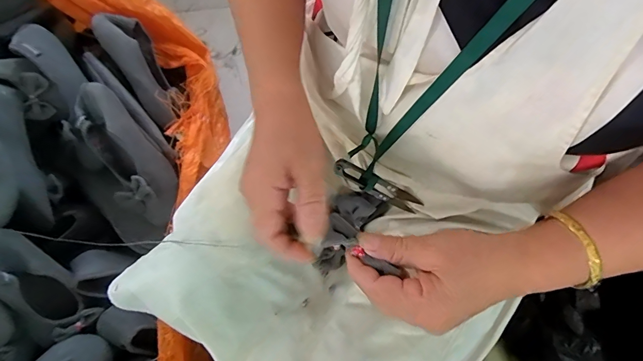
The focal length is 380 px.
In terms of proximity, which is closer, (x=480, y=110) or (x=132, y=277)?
(x=480, y=110)

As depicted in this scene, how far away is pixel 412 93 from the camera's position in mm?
264

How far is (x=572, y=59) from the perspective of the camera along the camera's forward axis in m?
0.181

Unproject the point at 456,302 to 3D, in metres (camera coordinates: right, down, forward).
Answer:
(0.093, 0.085, 0.265)

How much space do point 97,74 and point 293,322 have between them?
1.704ft

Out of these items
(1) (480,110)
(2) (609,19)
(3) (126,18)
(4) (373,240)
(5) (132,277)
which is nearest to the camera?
(2) (609,19)

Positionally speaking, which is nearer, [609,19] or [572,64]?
[609,19]

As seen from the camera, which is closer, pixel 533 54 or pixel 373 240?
pixel 533 54

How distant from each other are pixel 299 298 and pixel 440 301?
0.716ft

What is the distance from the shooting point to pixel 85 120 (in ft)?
1.951

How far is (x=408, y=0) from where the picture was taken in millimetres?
209

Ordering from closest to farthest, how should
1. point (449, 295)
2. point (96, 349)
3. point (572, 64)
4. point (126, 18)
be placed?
point (572, 64), point (449, 295), point (96, 349), point (126, 18)

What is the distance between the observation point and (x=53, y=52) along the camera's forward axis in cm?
61.8

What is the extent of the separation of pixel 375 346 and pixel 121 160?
0.494m

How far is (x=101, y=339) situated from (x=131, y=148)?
0.998ft

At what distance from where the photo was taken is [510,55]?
7.90 inches

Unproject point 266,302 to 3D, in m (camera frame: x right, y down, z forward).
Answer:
(-0.062, 0.136, 0.427)

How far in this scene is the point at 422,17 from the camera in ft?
0.689

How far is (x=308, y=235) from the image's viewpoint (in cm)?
28.4

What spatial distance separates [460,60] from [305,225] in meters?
0.152

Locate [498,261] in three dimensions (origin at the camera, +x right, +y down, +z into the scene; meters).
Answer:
(0.124, 0.057, 0.269)

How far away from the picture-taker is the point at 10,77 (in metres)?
0.602

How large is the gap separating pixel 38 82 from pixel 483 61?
65.5 cm
